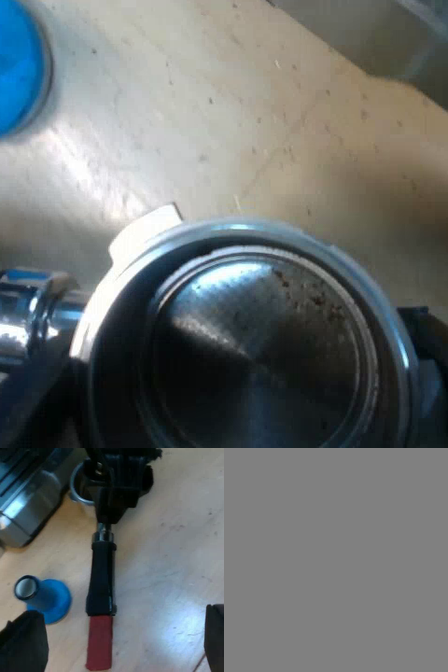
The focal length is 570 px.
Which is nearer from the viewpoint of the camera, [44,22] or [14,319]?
[14,319]

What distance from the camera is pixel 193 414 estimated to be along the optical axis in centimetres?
11.4

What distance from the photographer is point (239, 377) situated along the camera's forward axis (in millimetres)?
112

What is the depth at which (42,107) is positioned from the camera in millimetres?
184

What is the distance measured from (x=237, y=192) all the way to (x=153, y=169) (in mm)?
28

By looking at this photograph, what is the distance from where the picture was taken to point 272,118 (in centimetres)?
17.3

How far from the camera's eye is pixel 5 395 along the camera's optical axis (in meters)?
0.084

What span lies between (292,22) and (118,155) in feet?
0.219

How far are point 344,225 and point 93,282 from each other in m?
0.084

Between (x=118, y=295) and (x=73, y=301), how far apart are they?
38 millimetres

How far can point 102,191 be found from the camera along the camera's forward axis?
185mm

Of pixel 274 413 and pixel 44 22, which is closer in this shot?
pixel 274 413

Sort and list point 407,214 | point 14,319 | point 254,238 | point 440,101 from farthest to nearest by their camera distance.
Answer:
point 407,214
point 440,101
point 14,319
point 254,238

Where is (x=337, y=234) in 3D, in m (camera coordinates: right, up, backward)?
(0.035, -0.003, -0.173)

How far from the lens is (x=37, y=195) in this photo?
190 millimetres

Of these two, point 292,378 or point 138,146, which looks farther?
point 138,146

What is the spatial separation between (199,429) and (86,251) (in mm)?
91

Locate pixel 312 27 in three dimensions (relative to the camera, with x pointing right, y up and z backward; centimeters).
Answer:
(2.5, 5.6, -16.3)

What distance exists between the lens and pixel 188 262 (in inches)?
4.22

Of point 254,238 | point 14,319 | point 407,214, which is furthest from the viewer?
point 407,214

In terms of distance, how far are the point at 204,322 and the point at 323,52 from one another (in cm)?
9.5

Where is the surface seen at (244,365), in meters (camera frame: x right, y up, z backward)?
(0.004, -0.028, -0.112)

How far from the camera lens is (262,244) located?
103mm
